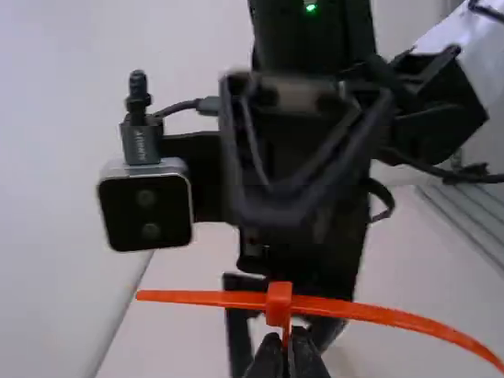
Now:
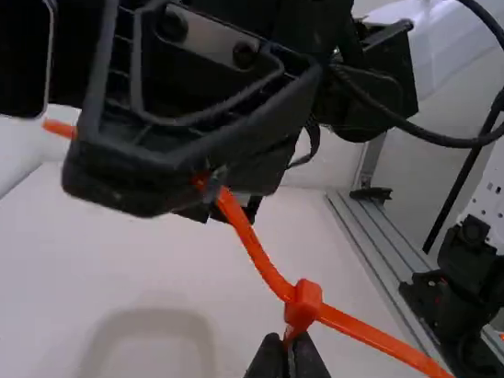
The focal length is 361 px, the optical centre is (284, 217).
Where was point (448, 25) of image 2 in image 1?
[503, 39]
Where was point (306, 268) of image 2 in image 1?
[420, 271]
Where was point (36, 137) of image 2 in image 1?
hidden
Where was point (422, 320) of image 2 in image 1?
out of view
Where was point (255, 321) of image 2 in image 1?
[385, 337]
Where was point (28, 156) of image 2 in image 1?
hidden
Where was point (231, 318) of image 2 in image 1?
[362, 339]
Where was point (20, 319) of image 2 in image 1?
[192, 375]
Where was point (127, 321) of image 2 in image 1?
hidden
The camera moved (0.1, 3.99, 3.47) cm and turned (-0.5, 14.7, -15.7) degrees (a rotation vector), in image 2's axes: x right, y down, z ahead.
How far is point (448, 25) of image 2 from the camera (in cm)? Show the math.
Same point in image 1: (503, 39)
Lens distortion: small
With the camera's turn undone = (503, 39) rotated by (0.5, -14.7, 15.7) degrees = (427, 103)
Disparity in y = 103 − 25 = 78 px
Pixels from centre = 103 − 217 = -114 px
Depth = (focal length × move down − pixels from centre × move ahead) ÷ disparity = (361 × 3.99 − (-114) × 3.47) ÷ 78 = (1440.39 − (-395.58)) ÷ 78 = 1835.97 ÷ 78 = 23.5 cm
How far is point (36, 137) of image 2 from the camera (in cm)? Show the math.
Same point in image 1: hidden, so can't triangulate
Depth ≈ 80.1 cm
